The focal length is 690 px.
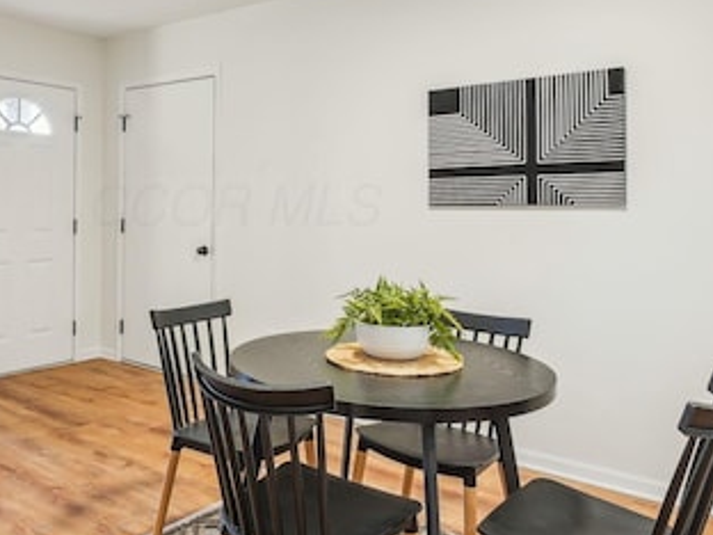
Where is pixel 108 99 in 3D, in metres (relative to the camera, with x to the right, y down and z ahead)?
(-1.85, -1.25, 4.84)

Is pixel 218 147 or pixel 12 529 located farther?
pixel 218 147

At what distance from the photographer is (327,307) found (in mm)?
3937

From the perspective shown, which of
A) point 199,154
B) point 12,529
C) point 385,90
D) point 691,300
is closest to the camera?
point 12,529

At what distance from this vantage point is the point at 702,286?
3.04m

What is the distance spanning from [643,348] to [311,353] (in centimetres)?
160

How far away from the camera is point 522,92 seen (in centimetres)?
327

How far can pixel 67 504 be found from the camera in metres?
2.68

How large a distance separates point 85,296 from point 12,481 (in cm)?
223

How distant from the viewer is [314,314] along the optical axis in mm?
3992

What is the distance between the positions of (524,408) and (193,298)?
3.07 m

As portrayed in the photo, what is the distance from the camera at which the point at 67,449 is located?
127 inches

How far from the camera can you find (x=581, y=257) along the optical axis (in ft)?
10.6

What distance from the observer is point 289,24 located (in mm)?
3961

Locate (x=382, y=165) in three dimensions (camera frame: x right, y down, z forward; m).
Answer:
(0.12, -0.54, 3.70)

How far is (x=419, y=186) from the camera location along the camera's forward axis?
3.59 m

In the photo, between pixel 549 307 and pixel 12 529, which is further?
pixel 549 307

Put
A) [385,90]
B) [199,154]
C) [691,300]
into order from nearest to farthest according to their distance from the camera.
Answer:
[691,300]
[385,90]
[199,154]

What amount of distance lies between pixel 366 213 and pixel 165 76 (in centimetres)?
183

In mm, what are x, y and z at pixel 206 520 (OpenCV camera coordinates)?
(-577, 943, 2636)

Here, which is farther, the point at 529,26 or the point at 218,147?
the point at 218,147

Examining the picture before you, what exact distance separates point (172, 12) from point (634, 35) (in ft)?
8.70

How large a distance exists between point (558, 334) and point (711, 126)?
3.44ft
